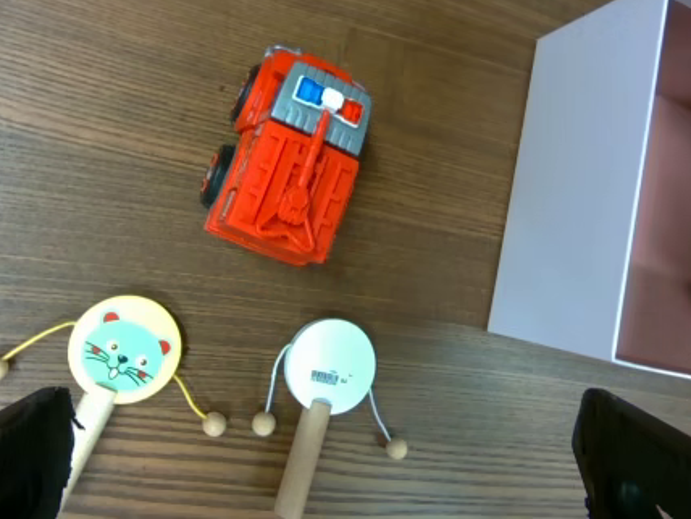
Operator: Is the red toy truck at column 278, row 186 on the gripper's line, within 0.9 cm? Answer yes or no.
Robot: no
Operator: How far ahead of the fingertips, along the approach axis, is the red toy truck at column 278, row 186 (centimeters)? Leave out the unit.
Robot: 12.4
